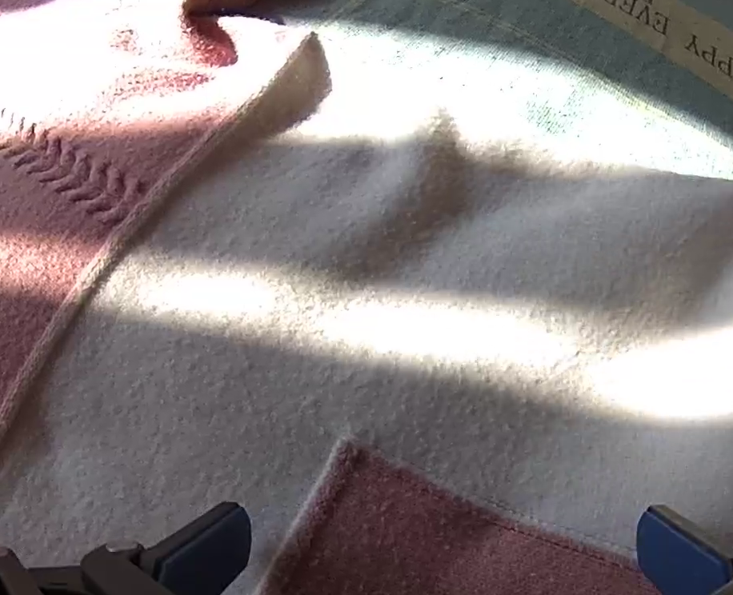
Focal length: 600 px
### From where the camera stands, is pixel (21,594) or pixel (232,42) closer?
pixel (21,594)

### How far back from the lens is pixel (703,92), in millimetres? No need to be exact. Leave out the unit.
274

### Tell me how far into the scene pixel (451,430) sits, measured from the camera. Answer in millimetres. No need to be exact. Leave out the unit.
174

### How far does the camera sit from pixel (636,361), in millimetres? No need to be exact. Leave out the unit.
188

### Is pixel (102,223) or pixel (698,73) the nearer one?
pixel (102,223)

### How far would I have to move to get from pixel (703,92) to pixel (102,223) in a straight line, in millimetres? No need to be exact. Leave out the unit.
296

